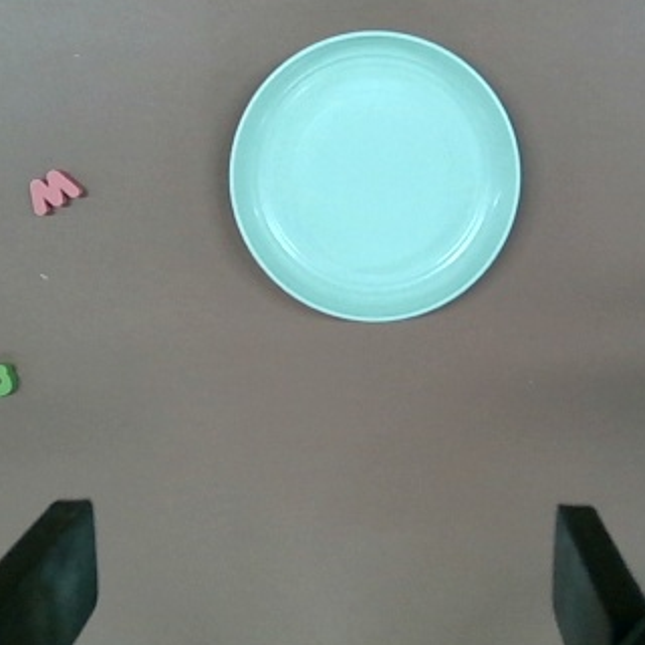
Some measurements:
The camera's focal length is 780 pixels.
In the wrist camera, up or down from the end effector centerline, how far is the blue plate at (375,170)? (in cm) Number only. Count down as positive. Answer: -6.3
How far left/right must the TCP travel to sit in line with the blue plate? (in cm) Number only. Use signs: + is right. Answer: 0.9
Let me know the depth of the blue plate. (in cm) Number only. Answer: 55.3
